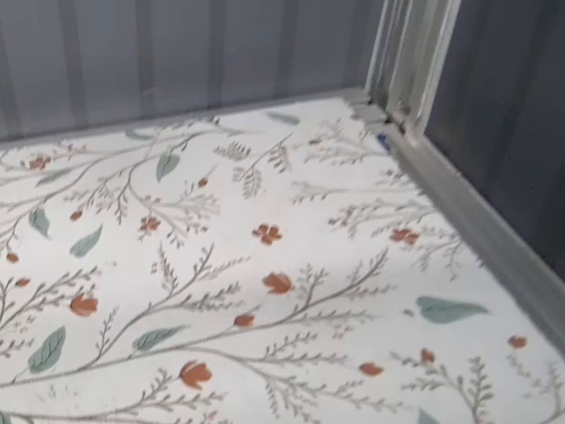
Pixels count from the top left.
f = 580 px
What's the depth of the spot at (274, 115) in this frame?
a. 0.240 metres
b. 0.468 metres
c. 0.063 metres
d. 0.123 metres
b
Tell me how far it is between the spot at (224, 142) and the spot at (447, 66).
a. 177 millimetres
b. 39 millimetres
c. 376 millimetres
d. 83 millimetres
a
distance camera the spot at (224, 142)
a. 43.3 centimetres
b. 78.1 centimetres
a
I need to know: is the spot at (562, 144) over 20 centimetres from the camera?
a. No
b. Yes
b
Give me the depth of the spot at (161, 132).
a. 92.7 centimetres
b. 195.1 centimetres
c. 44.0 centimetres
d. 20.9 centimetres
c
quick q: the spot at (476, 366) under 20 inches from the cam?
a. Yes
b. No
a
